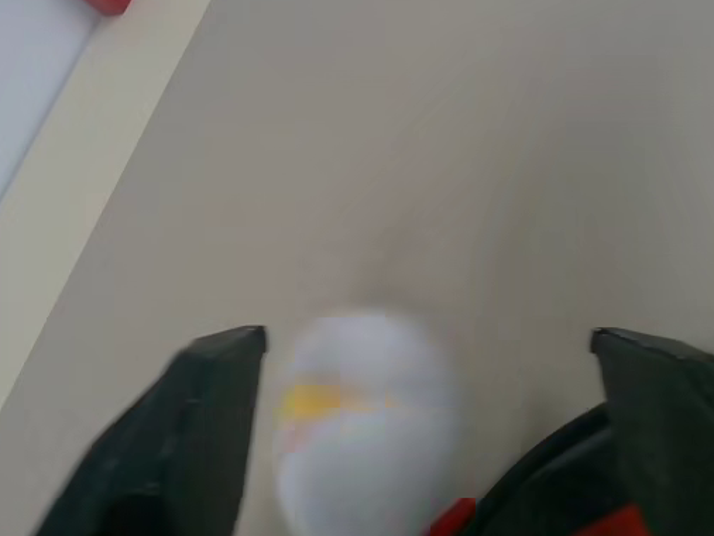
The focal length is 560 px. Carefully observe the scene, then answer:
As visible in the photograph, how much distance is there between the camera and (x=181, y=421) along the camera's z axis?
0.222 ft

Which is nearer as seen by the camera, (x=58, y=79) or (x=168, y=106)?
(x=168, y=106)

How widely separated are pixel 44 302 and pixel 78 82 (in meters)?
0.27

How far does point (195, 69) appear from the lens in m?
0.40

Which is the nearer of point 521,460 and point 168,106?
point 521,460

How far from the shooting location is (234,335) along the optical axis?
97mm

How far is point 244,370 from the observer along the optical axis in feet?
0.31

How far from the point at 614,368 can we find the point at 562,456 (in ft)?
0.13

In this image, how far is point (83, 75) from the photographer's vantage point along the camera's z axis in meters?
0.56

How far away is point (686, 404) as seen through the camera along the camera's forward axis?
71mm

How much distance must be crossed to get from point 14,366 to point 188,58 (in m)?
0.24

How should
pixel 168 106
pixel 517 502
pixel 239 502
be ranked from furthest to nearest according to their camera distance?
1. pixel 168 106
2. pixel 517 502
3. pixel 239 502

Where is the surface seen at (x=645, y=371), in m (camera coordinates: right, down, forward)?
(0.044, 0.016, 0.083)

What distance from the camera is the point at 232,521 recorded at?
82mm

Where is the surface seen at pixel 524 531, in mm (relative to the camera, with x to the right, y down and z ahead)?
(39, 62, 127)

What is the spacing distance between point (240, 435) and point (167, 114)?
0.35 m

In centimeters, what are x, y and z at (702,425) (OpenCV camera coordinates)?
(4.3, 2.0, 6.7)

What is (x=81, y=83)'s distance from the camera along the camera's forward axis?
1.840 feet

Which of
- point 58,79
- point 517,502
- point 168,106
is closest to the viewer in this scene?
point 517,502

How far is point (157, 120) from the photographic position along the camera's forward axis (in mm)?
401

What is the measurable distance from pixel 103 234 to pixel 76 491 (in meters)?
0.35

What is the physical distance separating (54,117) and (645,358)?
59.5cm

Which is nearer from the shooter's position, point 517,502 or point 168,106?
point 517,502
